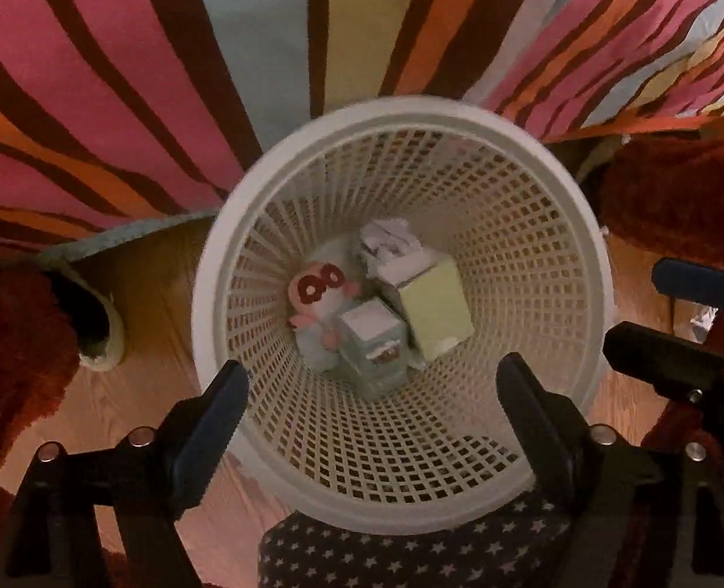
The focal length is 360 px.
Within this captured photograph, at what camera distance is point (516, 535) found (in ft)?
0.548

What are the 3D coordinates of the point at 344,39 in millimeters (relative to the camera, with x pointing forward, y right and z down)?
(108, -7, -91)

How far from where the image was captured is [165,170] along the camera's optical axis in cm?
15.5

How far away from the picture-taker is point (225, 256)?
0.154 meters

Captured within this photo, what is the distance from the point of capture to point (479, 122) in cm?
17.9

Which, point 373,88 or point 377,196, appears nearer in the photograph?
point 373,88

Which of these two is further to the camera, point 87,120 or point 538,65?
point 538,65

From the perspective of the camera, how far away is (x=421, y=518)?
17.9cm

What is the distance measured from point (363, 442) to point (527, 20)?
0.881 feet

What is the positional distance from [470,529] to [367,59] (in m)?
0.258

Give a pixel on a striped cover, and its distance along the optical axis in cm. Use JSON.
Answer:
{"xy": [135, 36], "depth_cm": 7.1}

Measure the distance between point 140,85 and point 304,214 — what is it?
0.484ft

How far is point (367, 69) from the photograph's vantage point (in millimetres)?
133

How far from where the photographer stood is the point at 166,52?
83mm

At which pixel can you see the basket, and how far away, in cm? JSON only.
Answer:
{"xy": [560, 218], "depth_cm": 20.7}

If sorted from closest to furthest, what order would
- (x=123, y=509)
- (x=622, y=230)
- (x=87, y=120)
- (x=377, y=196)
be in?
(x=123, y=509)
(x=87, y=120)
(x=377, y=196)
(x=622, y=230)

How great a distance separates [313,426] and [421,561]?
11.5 centimetres

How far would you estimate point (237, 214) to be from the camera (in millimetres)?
152

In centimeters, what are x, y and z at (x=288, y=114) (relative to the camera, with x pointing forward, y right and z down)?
(15.0, -3.4, -8.2)
